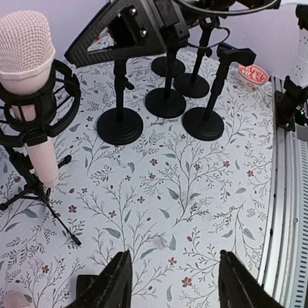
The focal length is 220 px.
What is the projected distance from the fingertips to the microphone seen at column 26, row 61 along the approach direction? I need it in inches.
2.6 inches
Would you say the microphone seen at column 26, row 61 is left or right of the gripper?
left
